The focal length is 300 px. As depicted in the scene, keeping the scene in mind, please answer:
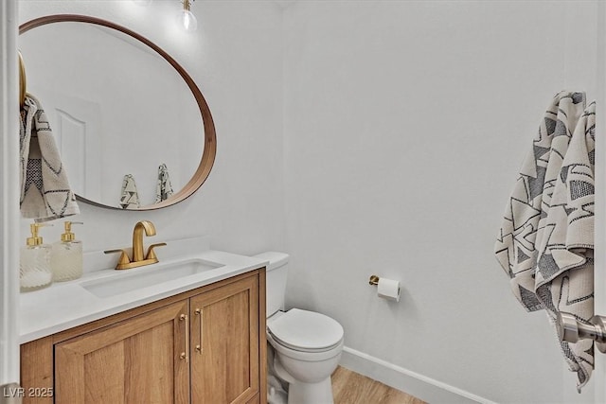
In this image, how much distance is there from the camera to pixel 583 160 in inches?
25.1

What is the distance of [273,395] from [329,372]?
41cm

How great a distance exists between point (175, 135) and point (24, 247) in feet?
2.64

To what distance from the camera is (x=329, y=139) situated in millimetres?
1975

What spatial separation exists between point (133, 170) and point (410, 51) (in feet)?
5.18

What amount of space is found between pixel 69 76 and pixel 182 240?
858 millimetres

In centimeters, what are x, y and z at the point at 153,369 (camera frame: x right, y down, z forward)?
(-49, 55, 99)

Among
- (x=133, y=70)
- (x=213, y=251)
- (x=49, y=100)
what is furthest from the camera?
(x=213, y=251)

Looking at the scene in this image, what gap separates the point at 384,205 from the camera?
5.80 ft

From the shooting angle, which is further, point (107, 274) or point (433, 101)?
point (433, 101)

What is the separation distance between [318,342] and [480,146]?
1.26m

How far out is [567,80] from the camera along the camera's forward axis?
1.17 meters

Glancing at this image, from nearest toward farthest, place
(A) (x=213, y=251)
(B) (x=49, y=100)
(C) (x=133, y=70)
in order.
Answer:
(B) (x=49, y=100)
(C) (x=133, y=70)
(A) (x=213, y=251)

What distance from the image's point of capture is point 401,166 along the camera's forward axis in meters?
1.70

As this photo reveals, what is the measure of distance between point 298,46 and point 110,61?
1228 millimetres

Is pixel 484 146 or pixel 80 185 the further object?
pixel 484 146

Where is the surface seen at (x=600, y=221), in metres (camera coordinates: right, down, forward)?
(0.48, 0.03, 0.48)

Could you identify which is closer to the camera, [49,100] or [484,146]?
[49,100]

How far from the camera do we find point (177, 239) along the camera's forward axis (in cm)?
156

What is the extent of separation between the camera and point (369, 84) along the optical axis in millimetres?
1799

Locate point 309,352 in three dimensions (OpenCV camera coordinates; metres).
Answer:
(0.03, 0.73, 1.45)

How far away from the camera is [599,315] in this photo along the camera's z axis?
1.53 feet

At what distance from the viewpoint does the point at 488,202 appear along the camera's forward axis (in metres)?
1.46
